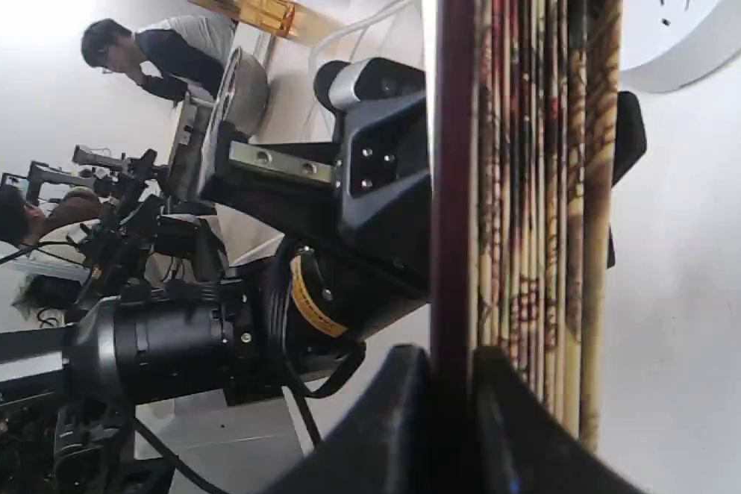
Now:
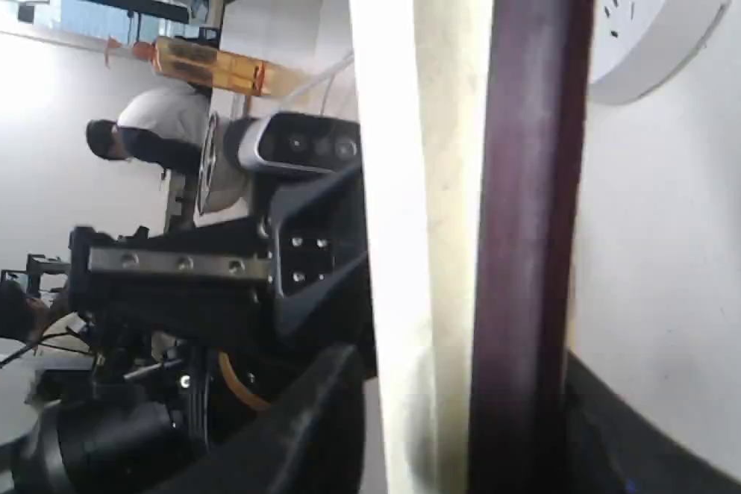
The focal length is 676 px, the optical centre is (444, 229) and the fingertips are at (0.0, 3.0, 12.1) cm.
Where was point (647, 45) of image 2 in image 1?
[699, 36]
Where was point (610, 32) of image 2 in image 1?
[661, 20]
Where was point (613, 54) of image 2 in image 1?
[664, 43]
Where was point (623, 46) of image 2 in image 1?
[675, 35]
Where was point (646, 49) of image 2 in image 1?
[698, 41]
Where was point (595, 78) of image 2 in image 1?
[641, 60]
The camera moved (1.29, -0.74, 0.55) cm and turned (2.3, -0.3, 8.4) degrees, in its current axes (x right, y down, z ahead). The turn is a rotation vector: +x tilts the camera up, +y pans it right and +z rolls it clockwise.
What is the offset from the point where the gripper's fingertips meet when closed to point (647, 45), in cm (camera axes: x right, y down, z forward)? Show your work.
In image 1: (699, 36)
Lens distortion: small
Without the rotation = (699, 36) rotated by (-2.3, 0.3, -8.4) degrees = (671, 30)
Disparity in x = 671 − 647 = 24 px
Pixels from centre = 671 − 444 = 227 px
Depth = (focal length × move right − pixels from centre × move ahead) / disparity = (676 × 1.29 − 227 × 0.55) / 24 = (872.04 − 124.85) / 24 = 747.19 / 24 = 31.1 cm
Right of the camera ≈ 9.2 cm
Down from the camera ≈ -8.4 cm
From the fingertips = (right, down, depth) − fingertips = (9.2, -8.4, 31.1) − (0.0, 3.0, 12.1) = (9.2, -11.4, 19.0) cm
Between the fingers? no
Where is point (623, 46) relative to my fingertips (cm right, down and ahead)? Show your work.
In image 1: (675, 35)
Lens distortion: small
Without the rotation = (675, 35) rotated by (-2.3, 0.3, -8.4) degrees = (648, 32)
Disparity in x = 648 − 623 = 25 px
Pixels from centre = 648 − 444 = 204 px
Depth = (focal length × move right − pixels from centre × move ahead) / disparity = (676 × 1.29 − 204 × 0.55) / 25 = (872.04 − 112.2) / 25 = 759.84 / 25 = 30.4 cm
Right of the camera = (x − centre x) × depth / focal length = (623 − 444) × 30.4 / 676 = 8.0 cm
Down from the camera = (y − centre y) × depth / focal length = (46 − 229) × 30.4 / 676 = -8.2 cm
From the fingertips = (right, down, depth) − fingertips = (8.0, -8.2, 30.4) − (0.0, 3.0, 12.1) = (8.0, -11.2, 18.3) cm
Between the fingers? no
